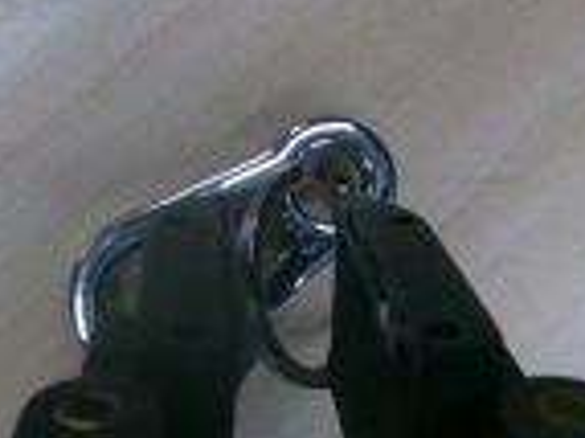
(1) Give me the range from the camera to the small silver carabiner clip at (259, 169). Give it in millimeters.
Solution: about 115 mm
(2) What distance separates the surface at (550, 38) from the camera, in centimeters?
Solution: about 14.0 cm
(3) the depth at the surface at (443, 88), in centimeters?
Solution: about 13.5 cm
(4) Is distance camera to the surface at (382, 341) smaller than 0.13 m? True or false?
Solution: true
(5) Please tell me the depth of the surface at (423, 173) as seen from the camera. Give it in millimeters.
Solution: about 135 mm
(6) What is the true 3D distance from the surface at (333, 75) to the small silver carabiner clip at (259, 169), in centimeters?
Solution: about 2.2 cm
